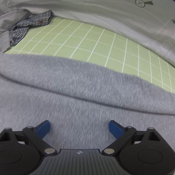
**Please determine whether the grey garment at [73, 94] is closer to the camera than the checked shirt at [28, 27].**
Yes

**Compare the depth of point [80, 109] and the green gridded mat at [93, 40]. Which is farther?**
The green gridded mat at [93, 40], by depth.

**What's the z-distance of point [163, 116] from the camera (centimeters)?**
The camera is 16.0 cm from point [163, 116].

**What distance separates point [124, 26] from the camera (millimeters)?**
It's 260 mm away.

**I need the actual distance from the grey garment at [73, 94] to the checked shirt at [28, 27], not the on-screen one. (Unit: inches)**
Around 12.7 in.

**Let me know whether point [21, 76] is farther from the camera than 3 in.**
Yes

